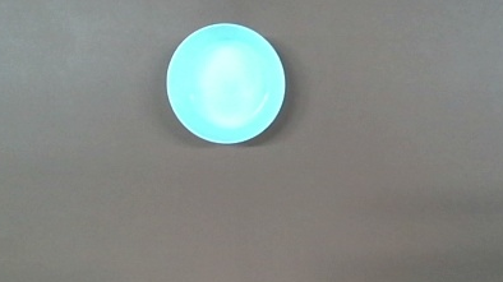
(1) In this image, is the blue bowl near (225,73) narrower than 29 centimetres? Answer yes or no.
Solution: yes
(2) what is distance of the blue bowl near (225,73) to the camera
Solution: 53.5 centimetres
